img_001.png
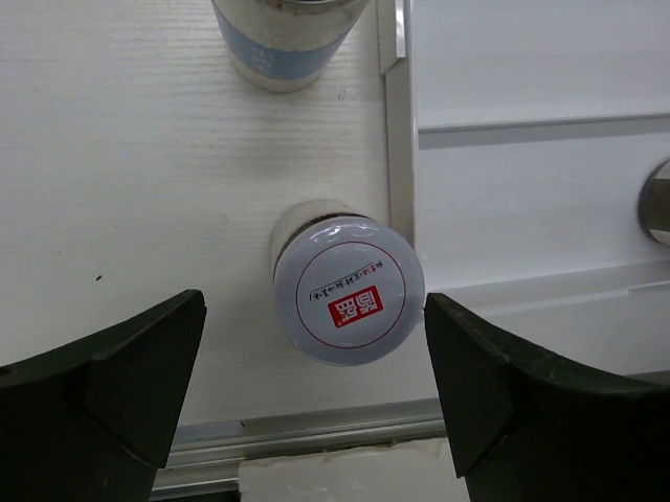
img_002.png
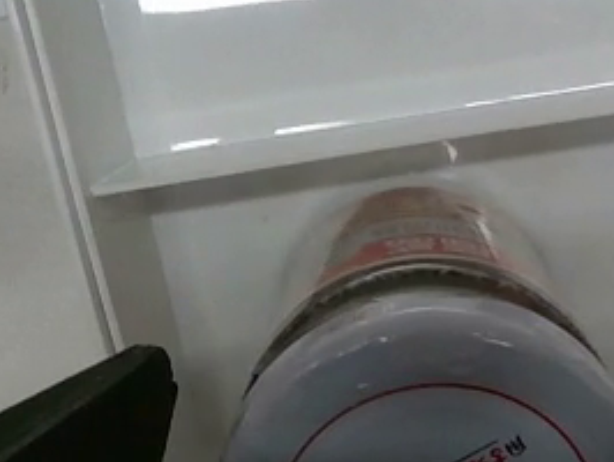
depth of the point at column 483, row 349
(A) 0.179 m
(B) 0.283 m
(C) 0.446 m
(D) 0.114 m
D
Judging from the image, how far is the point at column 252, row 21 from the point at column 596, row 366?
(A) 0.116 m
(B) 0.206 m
A
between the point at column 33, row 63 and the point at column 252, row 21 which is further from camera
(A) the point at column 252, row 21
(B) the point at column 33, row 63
A
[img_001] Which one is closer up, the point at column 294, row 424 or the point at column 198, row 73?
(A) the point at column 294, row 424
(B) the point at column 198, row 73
B
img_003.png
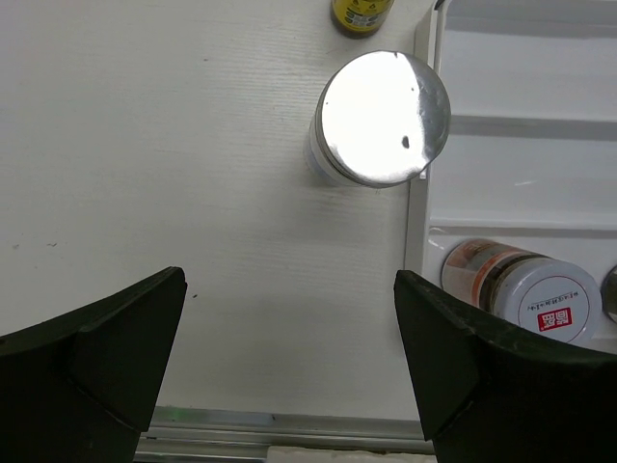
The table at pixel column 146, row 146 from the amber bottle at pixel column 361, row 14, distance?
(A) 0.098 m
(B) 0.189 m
B
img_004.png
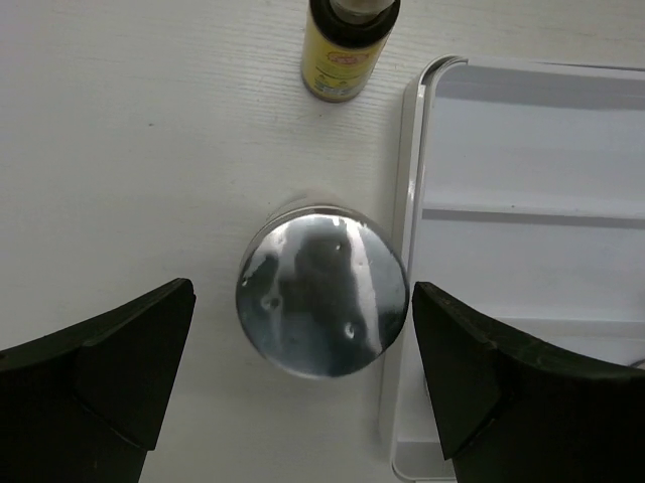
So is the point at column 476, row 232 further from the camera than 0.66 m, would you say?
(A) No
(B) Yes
A
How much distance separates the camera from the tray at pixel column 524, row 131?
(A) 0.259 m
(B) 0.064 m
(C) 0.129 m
A
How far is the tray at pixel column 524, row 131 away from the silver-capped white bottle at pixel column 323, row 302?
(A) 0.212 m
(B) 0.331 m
A
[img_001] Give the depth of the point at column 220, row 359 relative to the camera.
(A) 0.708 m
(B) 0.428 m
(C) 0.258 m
C
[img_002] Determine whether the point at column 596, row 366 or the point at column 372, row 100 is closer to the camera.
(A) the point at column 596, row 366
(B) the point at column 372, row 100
A
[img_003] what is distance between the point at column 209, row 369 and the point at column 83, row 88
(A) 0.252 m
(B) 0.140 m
A
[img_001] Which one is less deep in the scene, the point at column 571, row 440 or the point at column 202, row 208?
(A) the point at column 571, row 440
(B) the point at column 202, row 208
A
